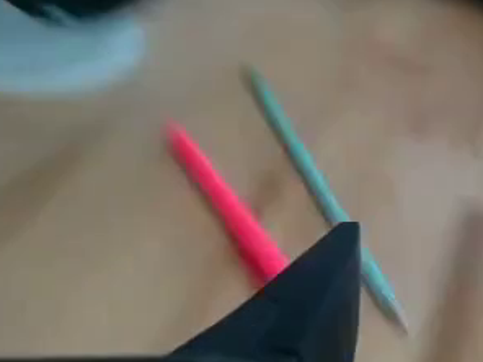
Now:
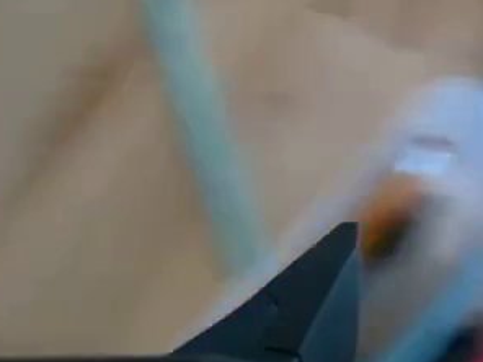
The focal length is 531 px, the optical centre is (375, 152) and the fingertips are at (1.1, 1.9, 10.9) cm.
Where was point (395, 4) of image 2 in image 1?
[458, 125]
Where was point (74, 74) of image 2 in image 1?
[248, 186]
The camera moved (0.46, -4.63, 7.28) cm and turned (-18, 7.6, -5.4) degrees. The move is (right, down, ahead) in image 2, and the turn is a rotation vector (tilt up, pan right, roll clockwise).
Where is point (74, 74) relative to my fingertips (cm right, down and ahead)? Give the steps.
Match in image 1: (248, 186)
Lens distortion: small
Without the rotation = (248, 186) rotated by (18, -7.6, 5.4) degrees = (170, -3)
Parallax in x = 170 - 74 = 96 px
Pixels from centre = 170 - 375 = -205 px
Depth = (focal length * move right - pixels from centre * move ahead) / parallax = (531 * 0.46 - (-205) * 7.28) / 96 = (244.26 - (-1492.4)) / 96 = 1736.66 / 96 = 18.1 cm
Right of the camera = (x - centre x) * depth / focal length = (74 - 375) * 18.1 / 531 = -10.3 cm
Down from the camera = (y - centre y) * depth / focal length = (74 - 152) * 18.1 / 531 = -2.7 cm
Offset = (right, down, depth) - fingertips = (-10.3, -2.7, 18.1) - (1.1, 1.9, 10.9) = (-11.4, -4.6, 7.2) cm
Is that point where the fingertips would close? no
